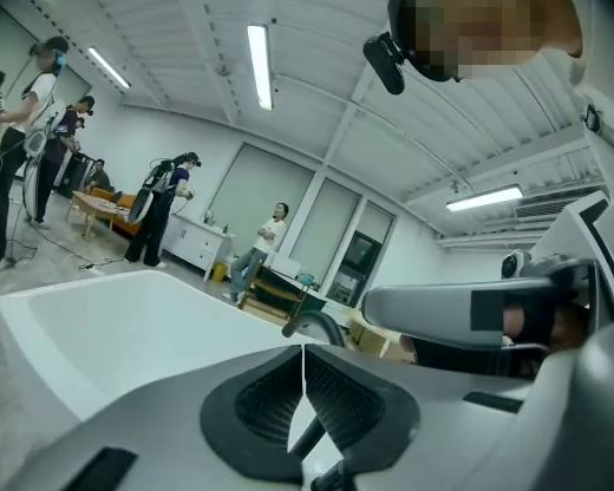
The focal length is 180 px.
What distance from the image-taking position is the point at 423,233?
3433 mm

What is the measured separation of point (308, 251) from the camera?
125.79 inches

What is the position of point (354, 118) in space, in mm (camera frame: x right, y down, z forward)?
(618, -1643, 2029)

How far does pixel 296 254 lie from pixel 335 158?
185.8 cm

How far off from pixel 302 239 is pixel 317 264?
1.764 feet

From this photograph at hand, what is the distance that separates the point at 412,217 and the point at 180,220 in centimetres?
423.5

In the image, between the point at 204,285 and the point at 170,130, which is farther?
the point at 170,130

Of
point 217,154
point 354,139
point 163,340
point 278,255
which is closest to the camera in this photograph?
point 163,340

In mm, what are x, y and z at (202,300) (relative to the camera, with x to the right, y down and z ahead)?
(-489, 252, 732)

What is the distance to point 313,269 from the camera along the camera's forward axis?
3.203 m

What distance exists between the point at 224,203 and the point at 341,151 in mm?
2207

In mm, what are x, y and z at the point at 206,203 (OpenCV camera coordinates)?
(-1796, -779, 2908)

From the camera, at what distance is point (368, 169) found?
2927 mm

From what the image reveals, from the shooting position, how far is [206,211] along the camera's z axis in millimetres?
2903

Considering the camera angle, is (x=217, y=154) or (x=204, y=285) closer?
(x=204, y=285)

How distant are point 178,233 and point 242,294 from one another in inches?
54.45

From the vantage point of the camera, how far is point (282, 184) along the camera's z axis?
10.453ft

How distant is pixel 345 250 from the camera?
3236mm

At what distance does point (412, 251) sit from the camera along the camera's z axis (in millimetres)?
3375

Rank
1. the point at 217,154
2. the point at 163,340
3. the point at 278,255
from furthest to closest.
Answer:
the point at 217,154 → the point at 278,255 → the point at 163,340

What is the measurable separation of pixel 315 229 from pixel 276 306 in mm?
1585

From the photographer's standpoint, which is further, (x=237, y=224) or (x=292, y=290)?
(x=237, y=224)

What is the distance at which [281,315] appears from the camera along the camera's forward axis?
2.008 meters
